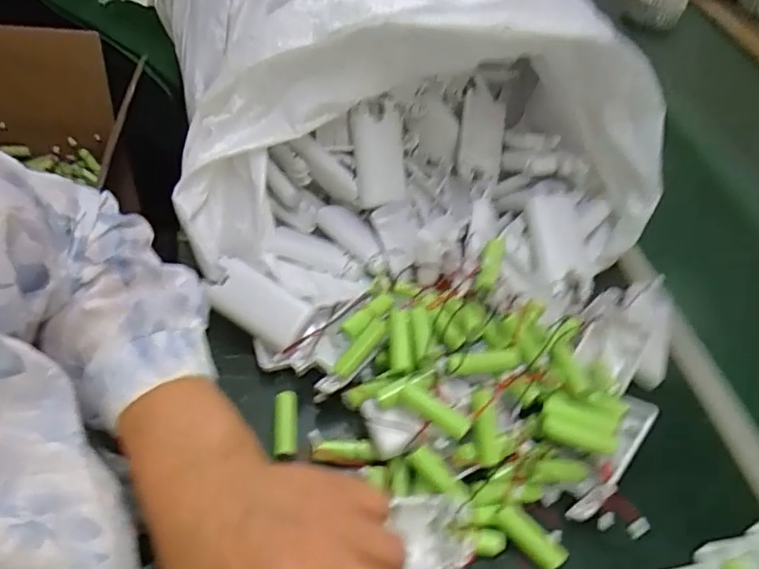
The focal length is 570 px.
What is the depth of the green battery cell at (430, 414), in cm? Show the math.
Opposite edges: (401, 388), (468, 433)
Physical size ≈ 5.3 cm
Apparent size = √((468 − 401)² + (433 − 388)²) = 81 px
Distance = focal length × physical size / apparent size = 570 × 5.3 / 81 = 37.3 cm
